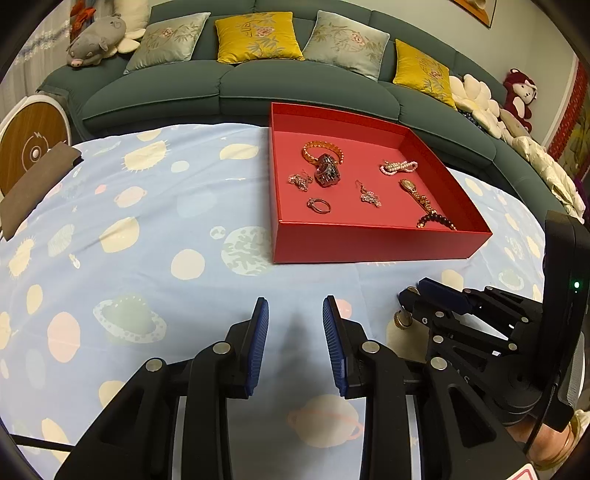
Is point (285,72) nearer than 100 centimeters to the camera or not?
yes
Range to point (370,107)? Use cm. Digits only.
71.7
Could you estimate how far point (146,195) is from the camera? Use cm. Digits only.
20.7
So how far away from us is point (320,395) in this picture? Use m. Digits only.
0.129
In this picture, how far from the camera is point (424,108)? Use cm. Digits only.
75.0
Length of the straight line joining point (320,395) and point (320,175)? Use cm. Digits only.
21.6
